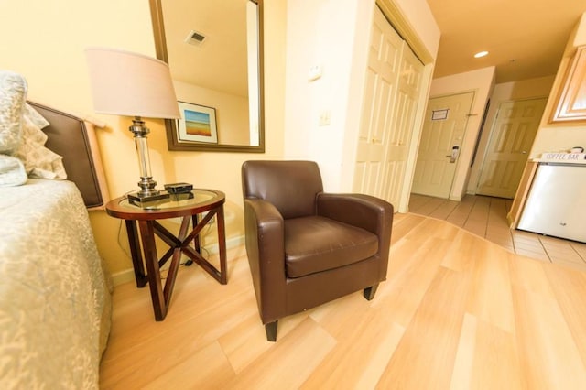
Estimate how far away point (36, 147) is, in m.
0.762
